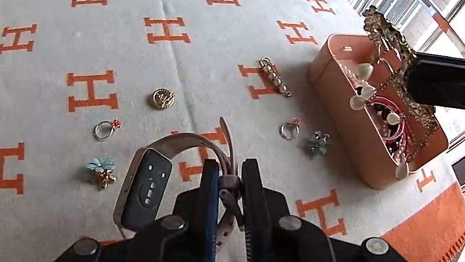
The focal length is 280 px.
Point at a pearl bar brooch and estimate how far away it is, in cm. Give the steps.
Location: (274, 76)
Endpoints: (261, 57), (288, 98)
Span in pixels = √((288 - 261)² + (98 - 57)²) = 49 px
Actual span ≈ 5.6 cm
Distance from the camera = focal length × actual span / span in pixels = 280 × 5.6 / 49 = 32.0 cm
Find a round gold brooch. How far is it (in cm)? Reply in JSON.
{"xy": [162, 99], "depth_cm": 24.7}
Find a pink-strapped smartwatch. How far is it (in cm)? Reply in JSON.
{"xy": [153, 185], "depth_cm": 13.3}
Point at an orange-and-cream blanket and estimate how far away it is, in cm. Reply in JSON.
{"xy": [42, 43], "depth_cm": 25.1}
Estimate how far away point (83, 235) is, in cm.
16.6
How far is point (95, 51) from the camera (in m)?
0.263
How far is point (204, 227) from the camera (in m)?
0.080
